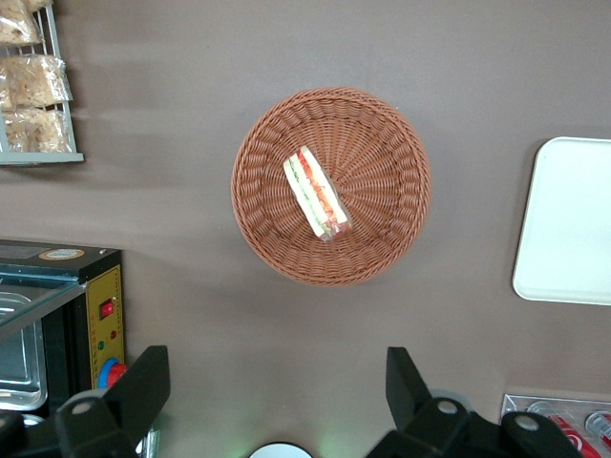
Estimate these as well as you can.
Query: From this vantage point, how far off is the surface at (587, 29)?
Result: Around 21.0 in.
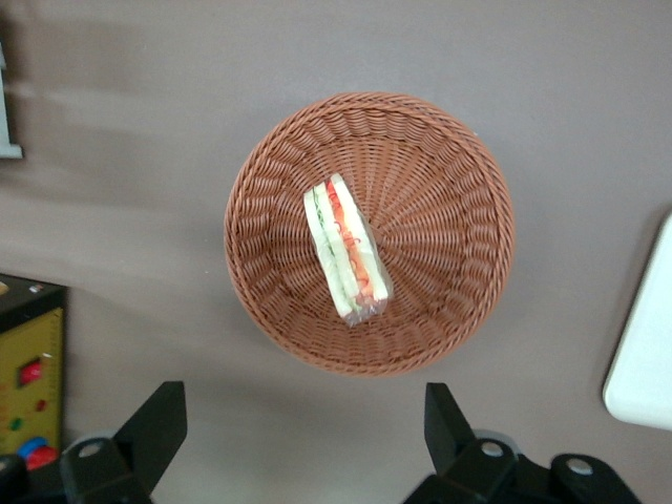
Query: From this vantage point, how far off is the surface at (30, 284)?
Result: Around 19.2 in.
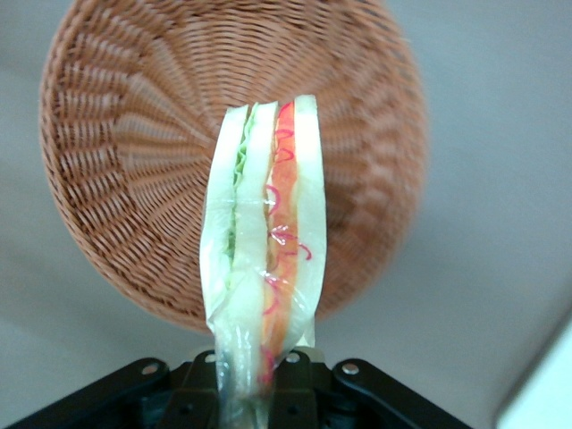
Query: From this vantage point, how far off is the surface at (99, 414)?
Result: Around 3.6 in.
